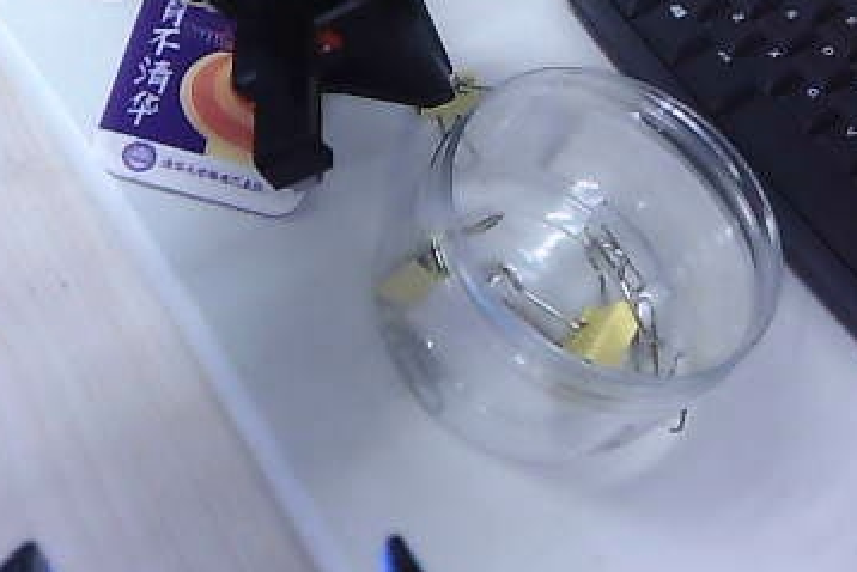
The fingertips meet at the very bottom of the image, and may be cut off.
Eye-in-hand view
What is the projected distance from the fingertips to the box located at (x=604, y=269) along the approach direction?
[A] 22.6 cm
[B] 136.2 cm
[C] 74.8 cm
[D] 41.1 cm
[A] 22.6 cm

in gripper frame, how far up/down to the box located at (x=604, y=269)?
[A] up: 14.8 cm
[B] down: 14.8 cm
[B] down: 14.8 cm

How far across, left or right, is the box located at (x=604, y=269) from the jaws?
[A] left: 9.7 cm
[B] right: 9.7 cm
[B] right: 9.7 cm

